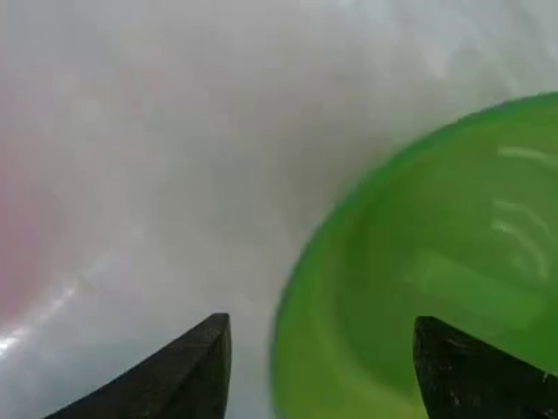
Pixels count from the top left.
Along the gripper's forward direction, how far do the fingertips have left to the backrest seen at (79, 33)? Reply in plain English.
I can't tell, because I don't see any backrest.

Do you have the green bowl in sight? Write 1 for yes and 0 for no.
1

